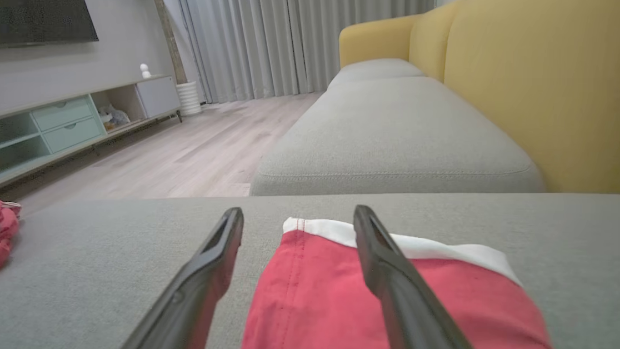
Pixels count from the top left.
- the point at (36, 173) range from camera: 193 cm
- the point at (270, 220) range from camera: 32 cm
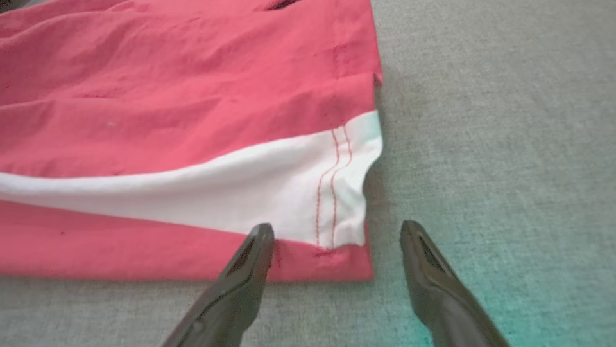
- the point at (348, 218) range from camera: 10 cm
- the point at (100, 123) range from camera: 16 cm
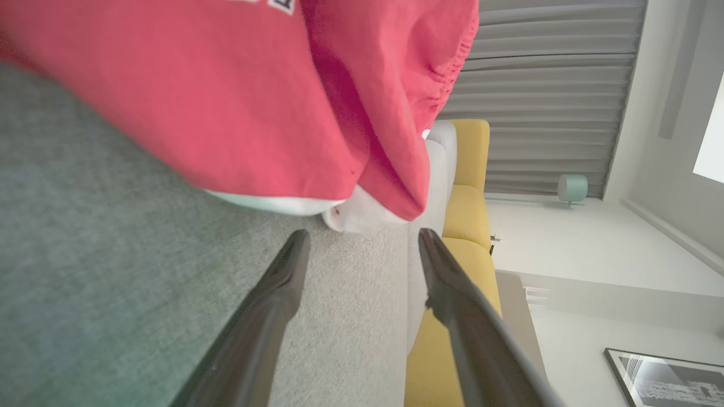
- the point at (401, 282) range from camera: 35 cm
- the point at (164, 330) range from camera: 8 cm
